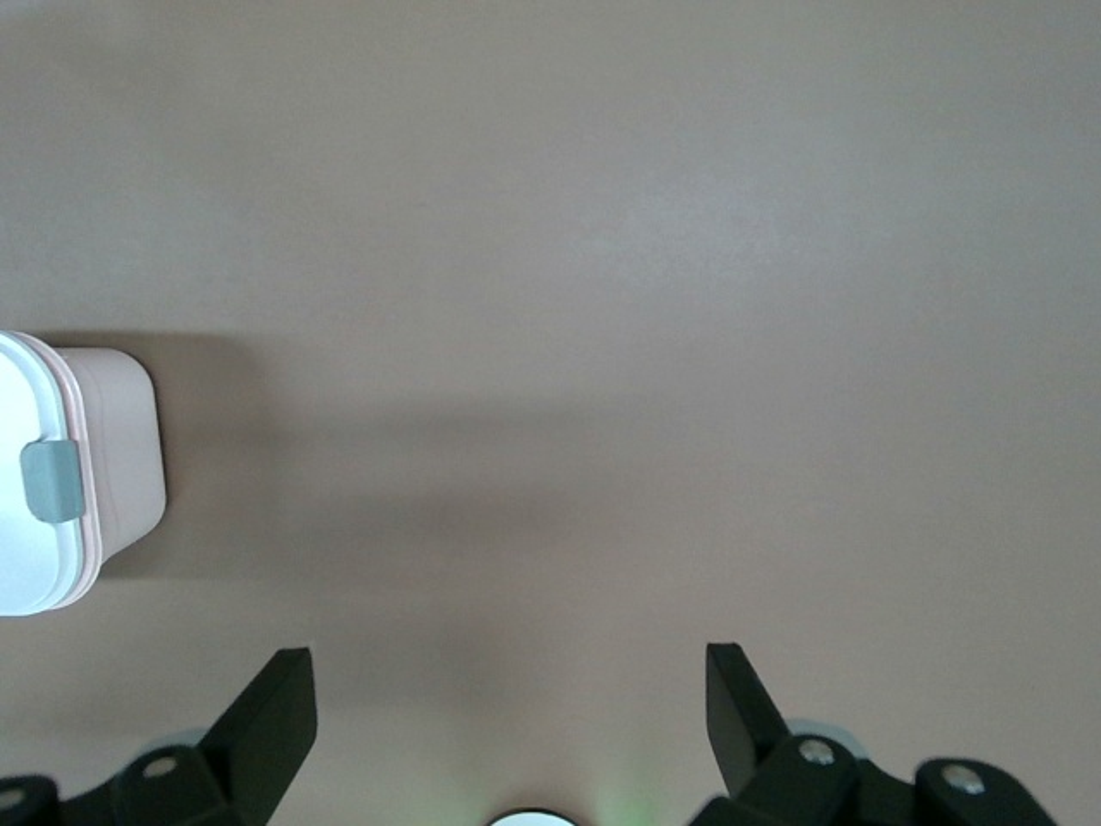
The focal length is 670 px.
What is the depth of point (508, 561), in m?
0.675
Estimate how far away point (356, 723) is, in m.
0.718
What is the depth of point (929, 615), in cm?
65.2
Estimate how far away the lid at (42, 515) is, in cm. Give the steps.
Real size ≈ 21.0 cm
Edges: (42, 360), (42, 610)
Apparent size = 610 − 360 = 250 px
Distance from the camera = focal length × real size / apparent size = 670 × 21.0 / 250 = 56.3 cm
